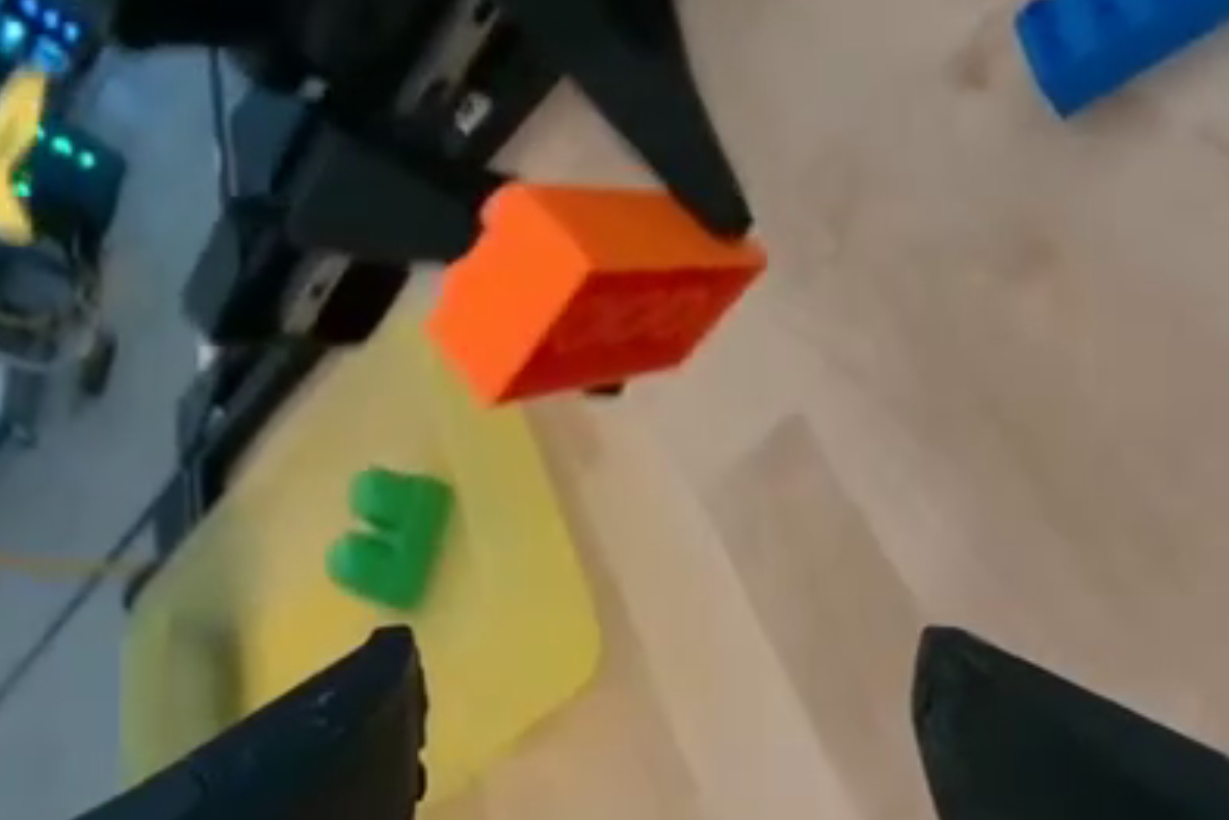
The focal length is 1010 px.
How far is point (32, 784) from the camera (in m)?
3.081
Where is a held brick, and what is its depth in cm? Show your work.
Pixel: (594, 291)
Edges: (593, 383), (602, 187)
Size in pixels = sqrt((602 - 593)^2 + (383 - 187)^2) = 196 px
True size ≈ 3.5 cm
Distance = focal length * true size / size in pixels = 1010 * 3.5 / 196 = 18.0 cm
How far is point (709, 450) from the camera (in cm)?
37.7
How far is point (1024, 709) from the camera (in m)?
0.084
